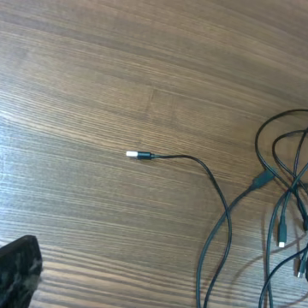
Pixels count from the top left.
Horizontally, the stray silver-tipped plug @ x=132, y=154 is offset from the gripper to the left.
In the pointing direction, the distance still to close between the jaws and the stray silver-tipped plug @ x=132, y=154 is 24.2 centimetres.
